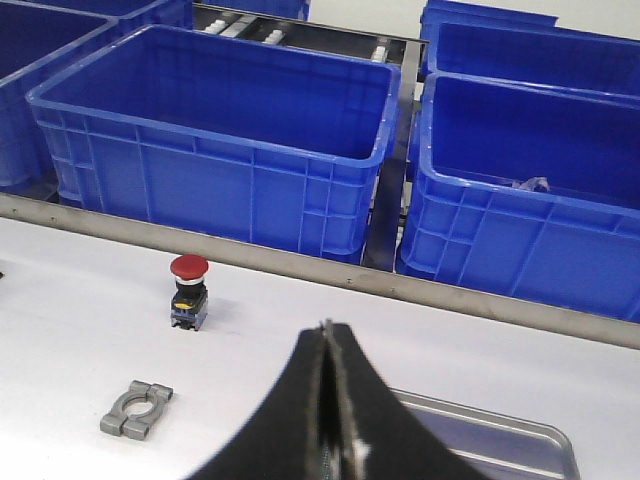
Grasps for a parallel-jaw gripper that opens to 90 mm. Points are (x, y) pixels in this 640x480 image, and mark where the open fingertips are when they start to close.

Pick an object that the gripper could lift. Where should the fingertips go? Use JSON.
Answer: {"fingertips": [[160, 290], [219, 287]]}

